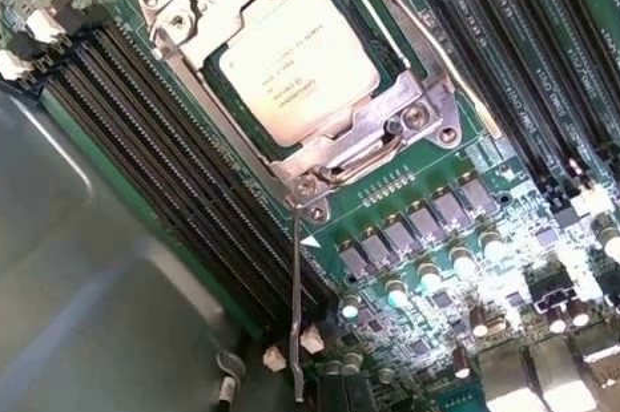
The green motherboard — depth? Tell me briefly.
About 19.1 centimetres.

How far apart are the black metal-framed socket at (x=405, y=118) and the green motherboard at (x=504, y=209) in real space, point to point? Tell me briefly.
~5.2 centimetres

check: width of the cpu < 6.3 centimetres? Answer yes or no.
Yes.

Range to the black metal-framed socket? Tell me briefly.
Depth: 17.5 centimetres.

